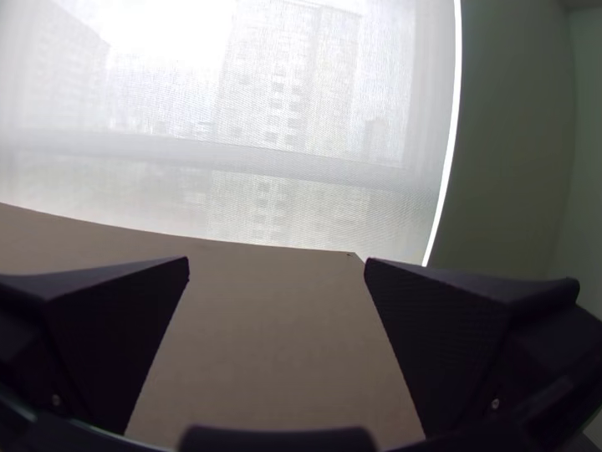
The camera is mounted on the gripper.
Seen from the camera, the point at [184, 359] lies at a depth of 23.9 centimetres.
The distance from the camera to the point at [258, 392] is 22.3 centimetres.
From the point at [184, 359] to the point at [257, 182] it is 43.0 centimetres.
